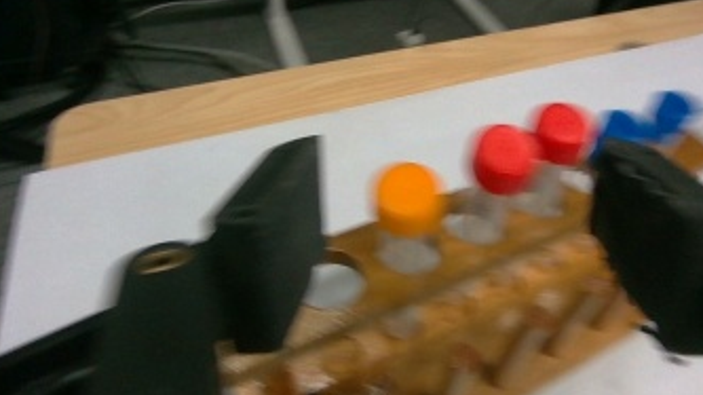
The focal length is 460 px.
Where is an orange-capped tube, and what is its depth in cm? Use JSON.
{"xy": [410, 208], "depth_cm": 13.6}
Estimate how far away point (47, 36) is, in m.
1.101
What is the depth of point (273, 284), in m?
0.073
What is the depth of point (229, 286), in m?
0.071
